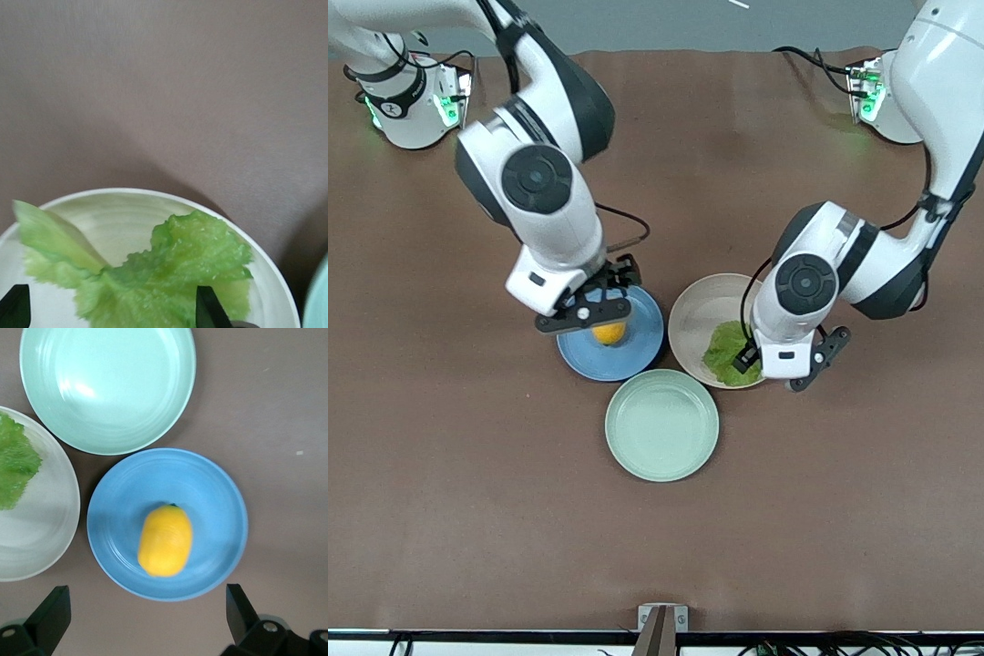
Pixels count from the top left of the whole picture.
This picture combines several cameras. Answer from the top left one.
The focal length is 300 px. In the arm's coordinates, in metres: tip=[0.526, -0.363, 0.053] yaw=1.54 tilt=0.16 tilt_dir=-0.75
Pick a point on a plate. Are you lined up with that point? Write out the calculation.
Plate: pixel (114, 210)
Where the gripper would land: (116, 292)
Offset right in the image: about -0.005 m
Offset up in the image: about 0.041 m
Image right, in the arm's axes = (cos(yaw), sin(yaw)) = (cos(1.54), sin(1.54)) = (0.031, 1.000)
Image up, in the arm's axes = (-sin(yaw), cos(yaw)) = (-1.000, 0.031)
Move = offset right * image right + offset up * image up = -0.005 * (0.031, 1.000) + 0.041 * (-1.000, 0.031) = (-0.041, -0.004) m
New position = tip + move = (0.526, -0.363) + (-0.041, -0.004) = (0.485, -0.367) m
Length of the move = sqrt((-0.041)^2 + (-0.004)^2) = 0.041 m
Lined up (within 0.02 m)? 0.041 >= 0.02, so no
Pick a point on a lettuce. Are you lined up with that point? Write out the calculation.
Lettuce: pixel (161, 287)
Where the gripper would land: (116, 292)
Offset right in the image: about 0.026 m
Offset up in the image: about 0.008 m
Image right, in the arm's axes = (cos(yaw), sin(yaw)) = (cos(1.54), sin(1.54)) = (0.031, 1.000)
Image up, in the arm's axes = (-sin(yaw), cos(yaw)) = (-1.000, 0.031)
Move = offset right * image right + offset up * image up = 0.026 * (0.031, 1.000) + 0.008 * (-1.000, 0.031) = (-0.007, 0.026) m
New position = tip + move = (0.526, -0.363) + (-0.007, 0.026) = (0.519, -0.337) m
Length of the move = sqrt((-0.007)^2 + 0.026^2) = 0.027 m
Lined up (within 0.02 m)? 0.027 >= 0.02, so no
